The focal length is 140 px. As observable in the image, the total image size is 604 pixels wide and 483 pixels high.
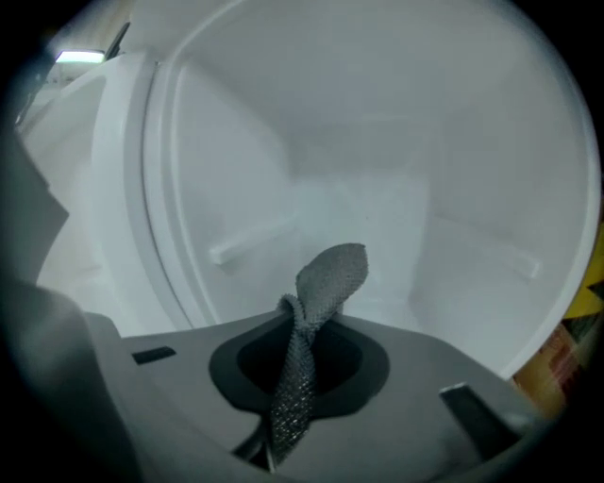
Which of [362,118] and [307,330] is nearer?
[307,330]

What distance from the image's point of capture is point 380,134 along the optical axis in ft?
0.468

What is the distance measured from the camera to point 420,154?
0.135 metres

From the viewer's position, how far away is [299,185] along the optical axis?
0.635 feet

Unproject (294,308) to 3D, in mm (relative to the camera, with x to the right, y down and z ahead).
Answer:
(-6, 48, 94)

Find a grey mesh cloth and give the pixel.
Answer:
(330, 276)

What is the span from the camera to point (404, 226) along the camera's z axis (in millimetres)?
170

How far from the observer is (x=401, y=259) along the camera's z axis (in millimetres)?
183

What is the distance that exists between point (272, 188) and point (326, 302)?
0.549 feet

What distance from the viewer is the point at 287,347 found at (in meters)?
0.081

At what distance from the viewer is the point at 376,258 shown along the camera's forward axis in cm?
19.4

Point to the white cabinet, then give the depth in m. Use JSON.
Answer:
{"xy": [396, 161], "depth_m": 0.148}

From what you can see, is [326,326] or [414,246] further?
[414,246]

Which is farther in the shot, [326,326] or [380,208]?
[380,208]

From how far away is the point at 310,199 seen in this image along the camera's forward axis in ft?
0.642

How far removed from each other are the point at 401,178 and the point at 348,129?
3.64 inches

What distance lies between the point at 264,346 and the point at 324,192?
18.0cm

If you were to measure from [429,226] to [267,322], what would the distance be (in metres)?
0.221

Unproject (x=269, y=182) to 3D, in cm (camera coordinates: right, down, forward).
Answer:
(-4.8, -8.1, 19.2)
